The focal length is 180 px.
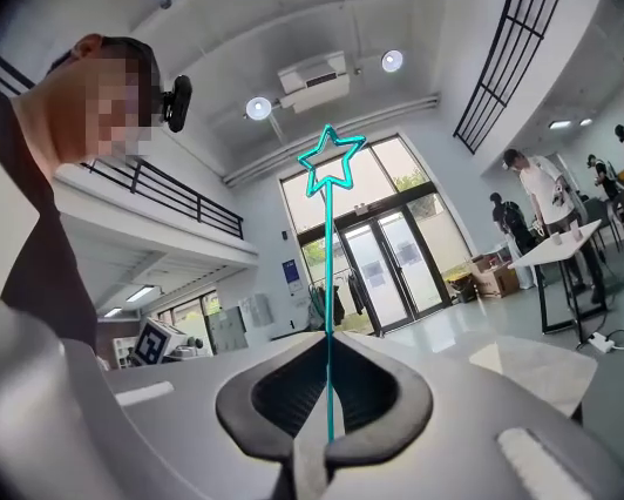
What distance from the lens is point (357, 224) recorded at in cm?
380.8

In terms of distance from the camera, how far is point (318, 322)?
3.21 m

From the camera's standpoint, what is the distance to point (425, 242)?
3326 mm

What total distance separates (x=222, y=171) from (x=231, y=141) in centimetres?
96.4

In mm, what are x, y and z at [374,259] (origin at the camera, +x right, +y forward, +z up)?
(1322, 3584, -215)

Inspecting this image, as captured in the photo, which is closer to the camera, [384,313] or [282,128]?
[384,313]

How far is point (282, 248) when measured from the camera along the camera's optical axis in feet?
12.75

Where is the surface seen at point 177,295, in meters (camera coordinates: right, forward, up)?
(-3.876, 4.448, -1.298)

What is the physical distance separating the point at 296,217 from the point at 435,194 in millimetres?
3388

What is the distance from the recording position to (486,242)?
2636mm

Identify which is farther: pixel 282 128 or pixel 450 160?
pixel 282 128

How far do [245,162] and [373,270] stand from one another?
438.6cm

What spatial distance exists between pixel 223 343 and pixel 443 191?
5.82 metres

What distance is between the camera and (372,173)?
3989mm

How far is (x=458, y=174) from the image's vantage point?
3.05 metres

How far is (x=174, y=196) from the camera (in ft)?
8.43

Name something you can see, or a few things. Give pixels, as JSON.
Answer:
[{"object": "star stick", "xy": [330, 303]}]
